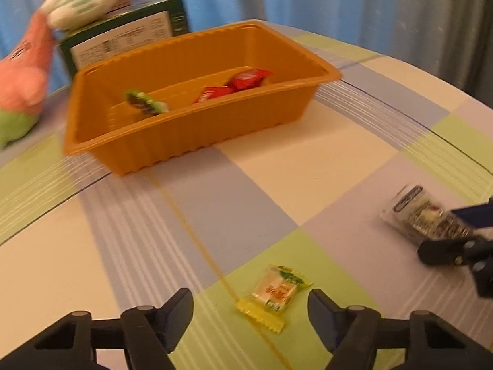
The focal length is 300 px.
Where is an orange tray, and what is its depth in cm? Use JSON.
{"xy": [172, 70], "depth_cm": 37.6}
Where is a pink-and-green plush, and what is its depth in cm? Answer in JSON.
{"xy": [11, 92], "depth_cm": 32.0}
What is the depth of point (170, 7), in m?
0.361
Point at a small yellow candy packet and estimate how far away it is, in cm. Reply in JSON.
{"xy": [270, 298], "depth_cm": 18.1}
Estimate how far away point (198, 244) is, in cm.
22.6
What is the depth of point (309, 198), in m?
0.246
